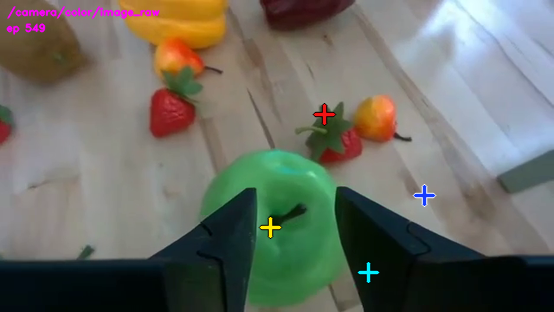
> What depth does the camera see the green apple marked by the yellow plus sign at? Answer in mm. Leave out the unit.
123
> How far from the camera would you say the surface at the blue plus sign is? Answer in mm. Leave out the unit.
196
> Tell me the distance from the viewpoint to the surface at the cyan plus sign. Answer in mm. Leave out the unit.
79
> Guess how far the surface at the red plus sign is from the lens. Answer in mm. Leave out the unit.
192
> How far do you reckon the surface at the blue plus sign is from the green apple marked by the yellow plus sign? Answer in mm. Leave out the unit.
129
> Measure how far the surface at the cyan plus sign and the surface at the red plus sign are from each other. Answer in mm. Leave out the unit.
128
